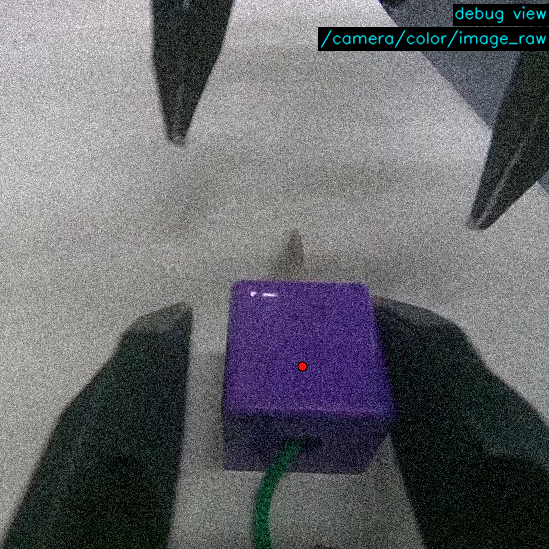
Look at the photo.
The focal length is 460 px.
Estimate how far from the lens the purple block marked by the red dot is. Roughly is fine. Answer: 8 centimetres
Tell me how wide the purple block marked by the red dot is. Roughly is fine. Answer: 3 centimetres
